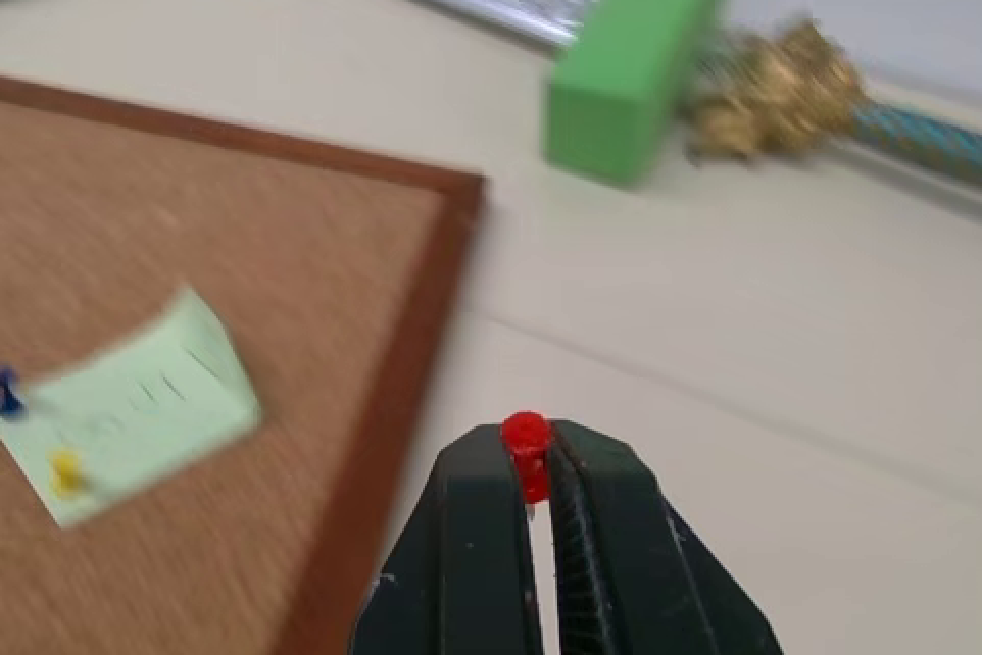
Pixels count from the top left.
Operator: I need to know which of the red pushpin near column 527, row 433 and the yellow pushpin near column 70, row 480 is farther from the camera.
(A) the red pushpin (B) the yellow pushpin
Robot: B
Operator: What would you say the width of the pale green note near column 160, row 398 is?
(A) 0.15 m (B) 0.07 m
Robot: B
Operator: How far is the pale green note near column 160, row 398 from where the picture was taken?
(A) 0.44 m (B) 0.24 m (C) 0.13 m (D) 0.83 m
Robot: B
